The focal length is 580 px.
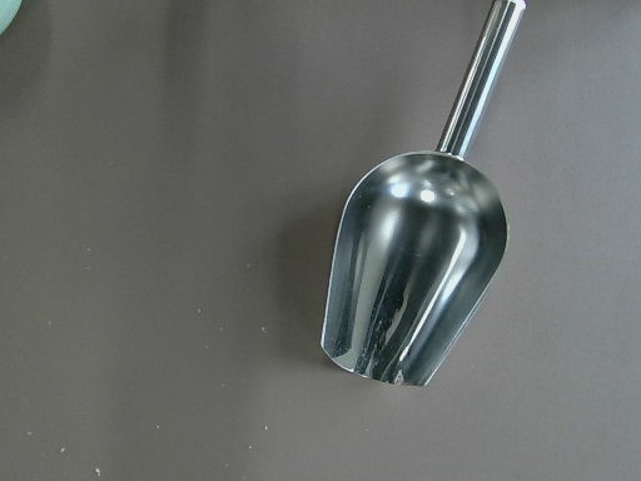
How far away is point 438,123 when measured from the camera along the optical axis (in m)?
0.38

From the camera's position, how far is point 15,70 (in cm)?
38.4

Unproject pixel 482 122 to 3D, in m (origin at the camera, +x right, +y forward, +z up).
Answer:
(0.105, 0.375, 0.077)

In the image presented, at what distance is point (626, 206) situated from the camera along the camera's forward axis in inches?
14.56

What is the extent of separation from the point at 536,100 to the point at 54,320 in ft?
1.13

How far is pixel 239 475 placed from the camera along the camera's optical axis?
37.0cm

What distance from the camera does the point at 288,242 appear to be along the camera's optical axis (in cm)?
37.5

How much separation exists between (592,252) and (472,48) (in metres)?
0.15

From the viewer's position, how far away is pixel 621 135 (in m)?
0.37

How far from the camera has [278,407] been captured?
1.217ft

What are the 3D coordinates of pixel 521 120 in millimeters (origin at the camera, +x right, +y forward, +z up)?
(130, 374, 77)

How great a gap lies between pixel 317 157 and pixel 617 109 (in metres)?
0.20

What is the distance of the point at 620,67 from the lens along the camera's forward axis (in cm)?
37.4

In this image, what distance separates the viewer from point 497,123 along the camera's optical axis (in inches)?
14.75

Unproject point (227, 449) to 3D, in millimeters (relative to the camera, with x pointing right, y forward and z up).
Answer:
(-60, 371, -134)

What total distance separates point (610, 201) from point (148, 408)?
32.5 centimetres

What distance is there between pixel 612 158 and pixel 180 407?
321 mm

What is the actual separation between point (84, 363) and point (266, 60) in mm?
230
